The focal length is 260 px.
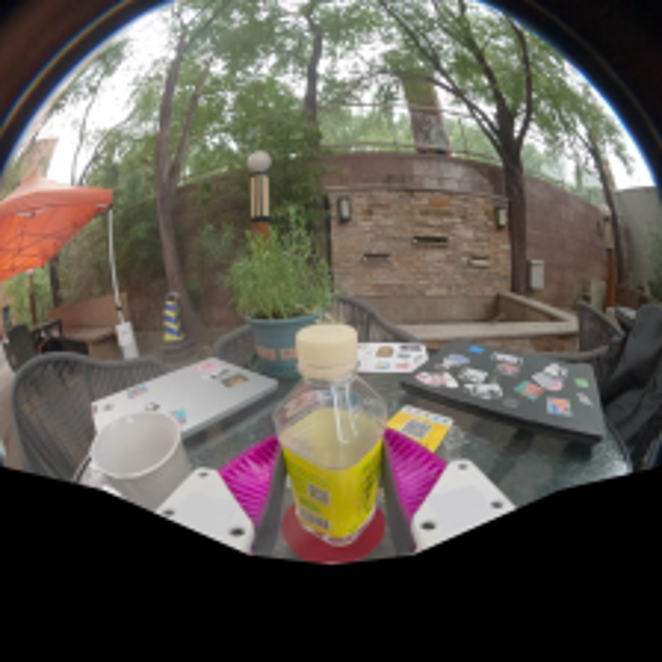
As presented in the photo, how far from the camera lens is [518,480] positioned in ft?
0.604

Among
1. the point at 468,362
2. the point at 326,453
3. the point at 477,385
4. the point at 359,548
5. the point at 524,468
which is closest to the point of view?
the point at 326,453

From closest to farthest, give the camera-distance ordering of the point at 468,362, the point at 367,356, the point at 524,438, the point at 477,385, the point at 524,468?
the point at 524,468, the point at 524,438, the point at 477,385, the point at 468,362, the point at 367,356

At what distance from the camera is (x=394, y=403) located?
1.226 feet

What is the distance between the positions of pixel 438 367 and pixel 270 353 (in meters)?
0.300

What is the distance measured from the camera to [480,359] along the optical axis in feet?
1.434

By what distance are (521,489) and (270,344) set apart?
44.0 centimetres

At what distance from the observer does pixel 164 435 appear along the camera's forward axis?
189 millimetres

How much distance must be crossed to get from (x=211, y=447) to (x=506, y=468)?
1.176ft

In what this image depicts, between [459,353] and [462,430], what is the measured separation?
0.218m

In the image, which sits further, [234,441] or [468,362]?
[468,362]

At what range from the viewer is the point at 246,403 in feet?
1.193

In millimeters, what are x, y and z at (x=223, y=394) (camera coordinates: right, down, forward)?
(-174, 103, 375)

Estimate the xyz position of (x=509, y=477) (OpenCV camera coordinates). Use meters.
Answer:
(0.194, 0.162, 0.193)

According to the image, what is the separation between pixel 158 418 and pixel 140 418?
0.075 ft

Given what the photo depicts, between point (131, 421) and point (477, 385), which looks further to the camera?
point (477, 385)

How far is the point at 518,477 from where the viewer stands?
188 millimetres

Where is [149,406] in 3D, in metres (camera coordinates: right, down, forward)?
(-0.290, 0.122, 0.318)

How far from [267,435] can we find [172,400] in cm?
17.6

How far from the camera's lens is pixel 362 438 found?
0.101 meters

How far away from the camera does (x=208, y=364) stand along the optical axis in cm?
49.0

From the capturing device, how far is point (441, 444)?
0.893 ft

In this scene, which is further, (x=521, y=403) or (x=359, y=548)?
(x=521, y=403)
